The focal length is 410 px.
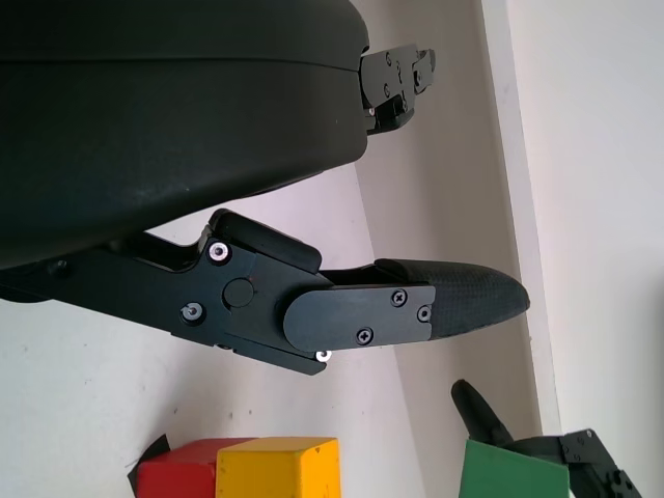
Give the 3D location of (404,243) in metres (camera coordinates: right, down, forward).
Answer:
(0.091, -0.003, 0.510)

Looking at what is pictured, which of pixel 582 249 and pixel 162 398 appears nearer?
pixel 162 398

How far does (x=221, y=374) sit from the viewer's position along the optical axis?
0.25 meters

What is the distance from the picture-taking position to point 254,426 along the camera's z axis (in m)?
0.27

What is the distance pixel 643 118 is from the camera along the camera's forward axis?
40.9 centimetres

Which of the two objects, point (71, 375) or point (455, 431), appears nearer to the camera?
point (71, 375)

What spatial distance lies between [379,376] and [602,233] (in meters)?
0.31

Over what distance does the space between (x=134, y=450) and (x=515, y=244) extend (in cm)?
42.2

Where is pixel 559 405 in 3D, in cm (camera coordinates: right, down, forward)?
(31.1, 21.7, 54.9)

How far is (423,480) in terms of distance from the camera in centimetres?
64.5

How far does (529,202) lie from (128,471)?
43.5cm

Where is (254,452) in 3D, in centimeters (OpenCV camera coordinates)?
(-3.2, 8.7, 17.0)

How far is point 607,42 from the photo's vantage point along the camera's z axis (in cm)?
39.2

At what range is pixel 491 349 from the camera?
21.13 inches

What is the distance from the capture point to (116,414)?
18.4 cm

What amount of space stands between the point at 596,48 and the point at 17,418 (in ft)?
1.70

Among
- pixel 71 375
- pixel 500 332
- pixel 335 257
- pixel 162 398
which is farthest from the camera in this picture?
pixel 500 332

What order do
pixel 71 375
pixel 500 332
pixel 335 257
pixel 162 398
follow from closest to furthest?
pixel 71 375
pixel 162 398
pixel 335 257
pixel 500 332

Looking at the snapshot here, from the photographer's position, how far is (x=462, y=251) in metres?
0.49

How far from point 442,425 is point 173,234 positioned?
52.7 centimetres

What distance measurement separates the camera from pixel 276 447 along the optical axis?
175mm

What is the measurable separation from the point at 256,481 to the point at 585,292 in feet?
1.52
